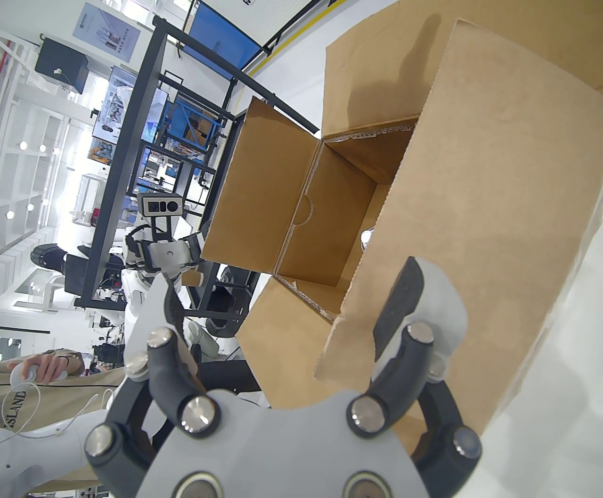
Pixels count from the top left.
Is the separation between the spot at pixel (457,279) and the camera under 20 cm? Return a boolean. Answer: true
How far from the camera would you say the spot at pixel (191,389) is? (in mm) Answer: 65 mm
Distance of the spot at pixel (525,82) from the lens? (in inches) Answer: 3.8 in
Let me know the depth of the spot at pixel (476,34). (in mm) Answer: 104 mm
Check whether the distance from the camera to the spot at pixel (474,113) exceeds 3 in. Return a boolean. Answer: true
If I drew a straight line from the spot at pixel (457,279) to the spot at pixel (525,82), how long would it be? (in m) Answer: 0.107 m
